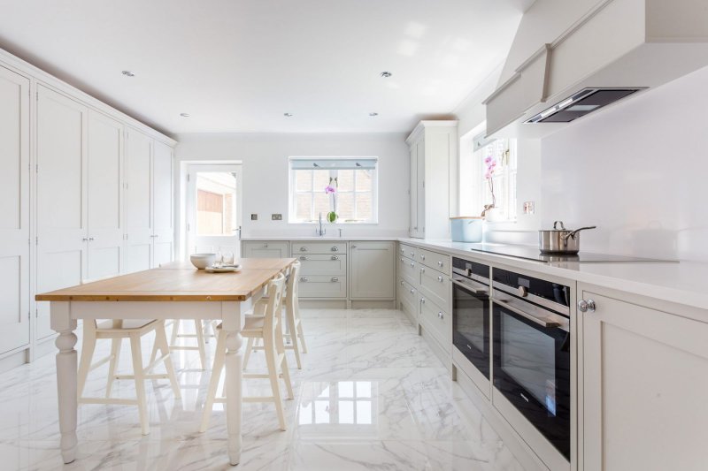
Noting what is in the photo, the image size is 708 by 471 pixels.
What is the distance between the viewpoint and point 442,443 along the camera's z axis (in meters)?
1.76

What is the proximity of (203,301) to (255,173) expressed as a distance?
404 centimetres

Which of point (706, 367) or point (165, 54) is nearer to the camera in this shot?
point (706, 367)

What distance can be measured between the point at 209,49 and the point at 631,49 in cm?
274

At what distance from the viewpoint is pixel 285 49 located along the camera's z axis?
9.16ft

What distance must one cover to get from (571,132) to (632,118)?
1.51 ft

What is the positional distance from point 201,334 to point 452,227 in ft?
7.76

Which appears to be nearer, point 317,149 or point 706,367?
point 706,367

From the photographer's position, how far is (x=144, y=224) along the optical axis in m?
4.50

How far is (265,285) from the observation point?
6.93 ft

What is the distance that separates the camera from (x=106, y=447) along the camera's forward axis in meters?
1.71

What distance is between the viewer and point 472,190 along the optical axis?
4.14 m

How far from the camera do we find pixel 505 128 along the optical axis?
7.32ft

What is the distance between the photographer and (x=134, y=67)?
3.12 metres

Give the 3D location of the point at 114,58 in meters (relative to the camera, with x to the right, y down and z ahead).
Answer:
(-1.99, -1.47, 2.96)

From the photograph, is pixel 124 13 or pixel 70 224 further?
pixel 70 224

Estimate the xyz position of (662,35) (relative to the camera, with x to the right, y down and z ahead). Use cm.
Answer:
(103, -67, 119)

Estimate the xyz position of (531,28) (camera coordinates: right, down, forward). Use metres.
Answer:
(1.05, -1.22, 2.10)

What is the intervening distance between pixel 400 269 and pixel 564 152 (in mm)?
2628

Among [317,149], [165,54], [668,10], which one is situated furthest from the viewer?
[317,149]

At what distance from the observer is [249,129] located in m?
5.07

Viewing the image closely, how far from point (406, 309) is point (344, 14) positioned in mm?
3077

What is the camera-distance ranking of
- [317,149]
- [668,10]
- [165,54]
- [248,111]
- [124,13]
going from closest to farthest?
[668,10], [124,13], [165,54], [248,111], [317,149]
